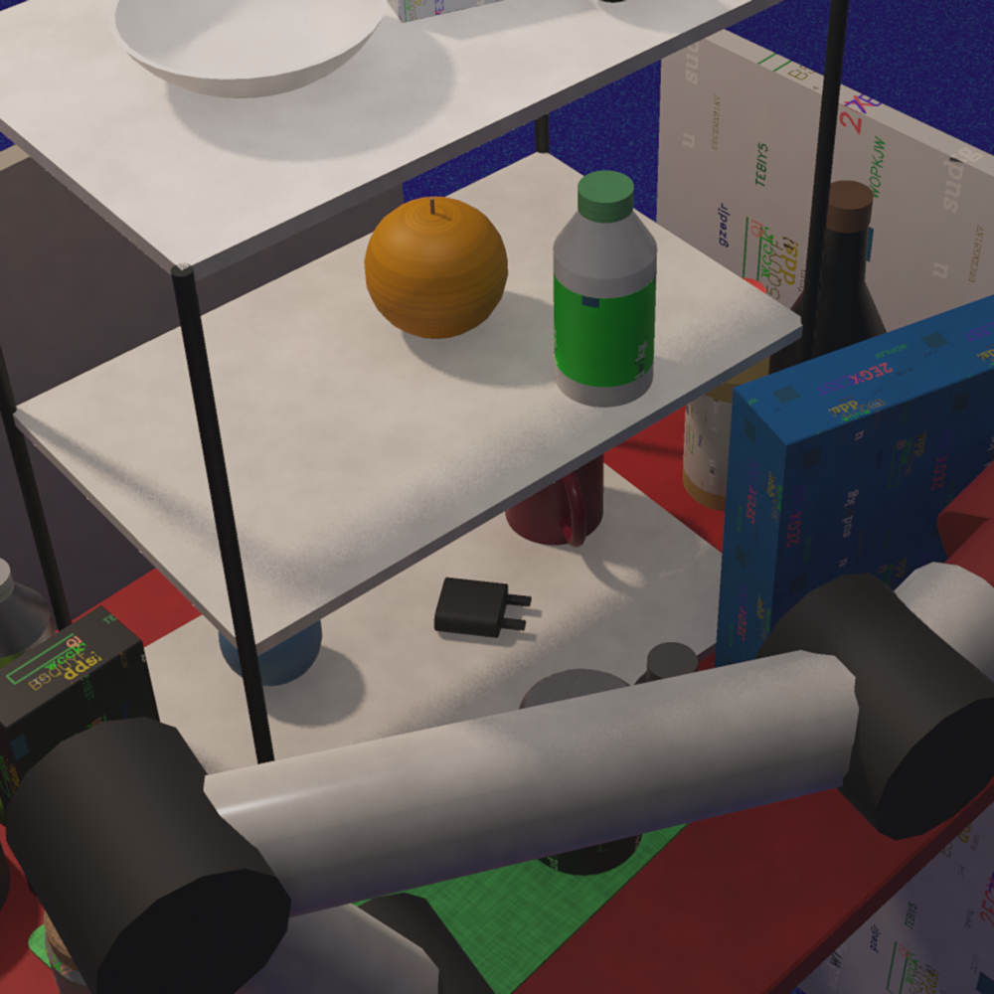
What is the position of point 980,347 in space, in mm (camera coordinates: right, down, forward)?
(263, -81, 1087)

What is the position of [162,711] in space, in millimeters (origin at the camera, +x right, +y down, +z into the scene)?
(-215, 138, 1285)

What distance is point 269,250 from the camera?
1.63 meters

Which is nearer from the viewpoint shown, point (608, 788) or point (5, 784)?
point (608, 788)

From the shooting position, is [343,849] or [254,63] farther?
[254,63]

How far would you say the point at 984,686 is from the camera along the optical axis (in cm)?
90.5

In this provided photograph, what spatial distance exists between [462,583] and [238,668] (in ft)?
0.54

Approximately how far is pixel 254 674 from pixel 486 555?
1.286ft

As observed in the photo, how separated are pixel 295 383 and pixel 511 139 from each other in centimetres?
222.8

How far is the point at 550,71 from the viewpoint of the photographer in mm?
945

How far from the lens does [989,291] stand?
1409 millimetres

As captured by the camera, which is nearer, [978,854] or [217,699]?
[217,699]

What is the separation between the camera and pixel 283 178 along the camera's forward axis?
0.89 m

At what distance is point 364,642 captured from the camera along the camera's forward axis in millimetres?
1324

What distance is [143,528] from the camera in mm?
1068

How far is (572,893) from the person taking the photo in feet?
3.88

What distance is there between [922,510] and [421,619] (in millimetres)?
367
